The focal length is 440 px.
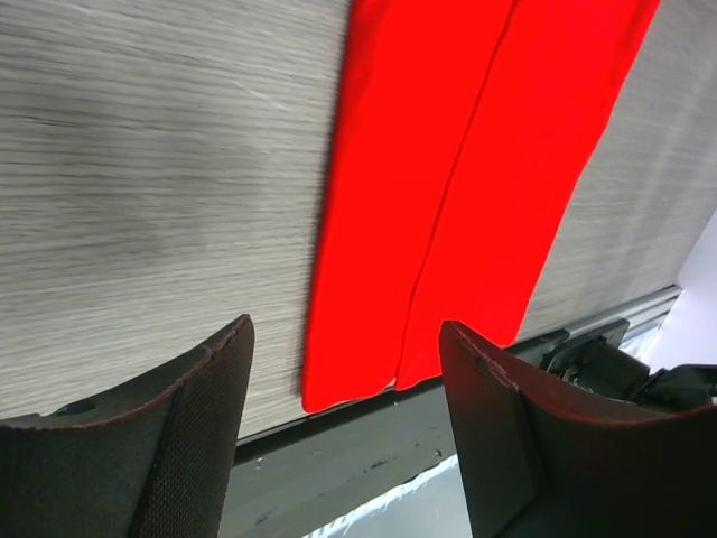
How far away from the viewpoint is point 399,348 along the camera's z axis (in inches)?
10.74

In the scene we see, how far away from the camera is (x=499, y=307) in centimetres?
32.4

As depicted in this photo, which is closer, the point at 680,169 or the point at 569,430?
the point at 569,430

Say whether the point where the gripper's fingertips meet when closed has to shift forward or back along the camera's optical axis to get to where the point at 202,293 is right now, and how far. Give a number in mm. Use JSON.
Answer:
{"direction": "forward", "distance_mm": 29}

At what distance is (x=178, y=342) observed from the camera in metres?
0.183

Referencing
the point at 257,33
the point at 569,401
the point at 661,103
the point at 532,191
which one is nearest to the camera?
the point at 569,401

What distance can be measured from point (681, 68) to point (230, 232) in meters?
0.376

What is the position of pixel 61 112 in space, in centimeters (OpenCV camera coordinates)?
(-8.5, -4.5, 12.3)

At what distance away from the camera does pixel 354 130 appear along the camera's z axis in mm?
180

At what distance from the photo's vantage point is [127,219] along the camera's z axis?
0.147m

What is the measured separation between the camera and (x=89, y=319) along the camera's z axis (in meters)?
0.156

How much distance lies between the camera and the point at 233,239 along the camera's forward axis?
176mm

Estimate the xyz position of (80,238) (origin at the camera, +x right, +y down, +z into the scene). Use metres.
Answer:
(-0.091, -0.011, 0.141)

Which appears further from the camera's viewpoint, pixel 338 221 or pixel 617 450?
pixel 338 221

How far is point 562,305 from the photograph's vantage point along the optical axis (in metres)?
0.425

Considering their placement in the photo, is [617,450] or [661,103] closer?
[617,450]

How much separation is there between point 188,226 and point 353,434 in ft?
0.641

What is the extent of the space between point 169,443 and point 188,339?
0.369 ft

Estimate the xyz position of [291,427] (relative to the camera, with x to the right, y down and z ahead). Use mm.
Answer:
(-40, 93, 261)

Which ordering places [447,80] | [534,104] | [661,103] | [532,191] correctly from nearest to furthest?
[447,80]
[534,104]
[532,191]
[661,103]

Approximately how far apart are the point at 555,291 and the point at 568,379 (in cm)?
15.3

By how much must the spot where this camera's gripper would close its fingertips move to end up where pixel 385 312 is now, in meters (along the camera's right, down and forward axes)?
(0.018, 0.005, 0.100)

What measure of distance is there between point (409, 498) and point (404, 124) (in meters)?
0.356

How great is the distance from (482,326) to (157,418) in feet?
0.907

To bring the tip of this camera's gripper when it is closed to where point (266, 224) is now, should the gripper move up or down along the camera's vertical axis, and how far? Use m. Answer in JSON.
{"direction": "up", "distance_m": 0.038}

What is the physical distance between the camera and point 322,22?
0.511 feet

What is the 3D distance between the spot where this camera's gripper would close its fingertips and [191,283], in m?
0.069
